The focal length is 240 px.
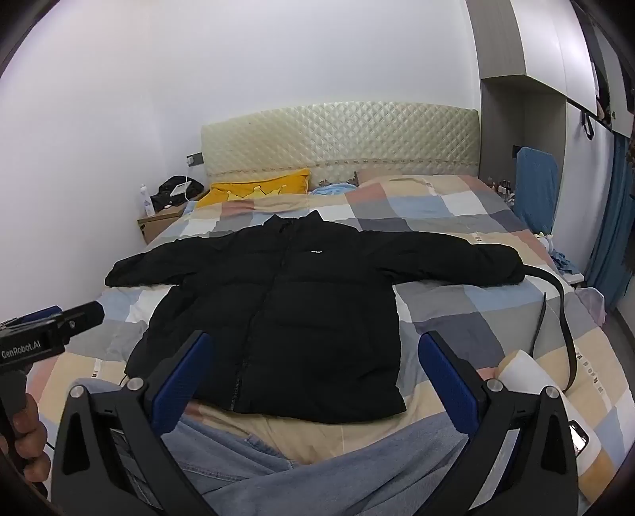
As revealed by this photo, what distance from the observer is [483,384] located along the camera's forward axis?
6.4 centimetres

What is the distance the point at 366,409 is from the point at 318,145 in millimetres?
1333

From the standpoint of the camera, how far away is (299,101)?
1.239m

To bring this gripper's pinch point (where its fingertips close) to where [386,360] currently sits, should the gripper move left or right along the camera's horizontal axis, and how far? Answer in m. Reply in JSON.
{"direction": "right", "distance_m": 0.122}

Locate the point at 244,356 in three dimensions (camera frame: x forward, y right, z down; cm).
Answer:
(39.9, -12.5, 16.6)

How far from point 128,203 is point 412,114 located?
185.0 cm

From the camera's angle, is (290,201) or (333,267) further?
(290,201)

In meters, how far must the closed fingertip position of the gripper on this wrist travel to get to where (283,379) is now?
0.276

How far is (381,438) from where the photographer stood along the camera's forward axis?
298mm

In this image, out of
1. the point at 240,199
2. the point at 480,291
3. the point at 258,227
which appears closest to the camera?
the point at 480,291

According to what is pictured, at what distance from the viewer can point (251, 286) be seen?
59.1cm

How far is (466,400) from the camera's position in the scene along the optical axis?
62mm

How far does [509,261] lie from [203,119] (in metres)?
1.825

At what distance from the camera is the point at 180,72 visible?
44.54 inches

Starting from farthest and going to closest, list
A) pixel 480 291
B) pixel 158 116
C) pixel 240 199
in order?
pixel 158 116
pixel 240 199
pixel 480 291

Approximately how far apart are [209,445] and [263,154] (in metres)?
1.434

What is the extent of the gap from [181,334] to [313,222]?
1.828 ft

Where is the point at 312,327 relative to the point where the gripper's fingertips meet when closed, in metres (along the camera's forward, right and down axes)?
(0.318, -0.005, 0.085)

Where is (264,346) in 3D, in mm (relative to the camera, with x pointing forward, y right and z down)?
(411, -89, 149)

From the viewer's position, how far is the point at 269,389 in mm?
341

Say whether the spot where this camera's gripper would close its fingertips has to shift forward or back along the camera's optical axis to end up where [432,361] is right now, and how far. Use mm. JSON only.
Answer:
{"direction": "back", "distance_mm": 36}

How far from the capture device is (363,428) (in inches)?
12.45

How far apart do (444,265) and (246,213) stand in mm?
891

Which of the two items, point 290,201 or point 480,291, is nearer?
point 480,291

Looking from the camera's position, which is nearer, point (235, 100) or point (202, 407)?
point (202, 407)

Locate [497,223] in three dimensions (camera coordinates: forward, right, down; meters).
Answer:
(0.826, 0.784, -0.166)

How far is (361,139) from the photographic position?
1.248m
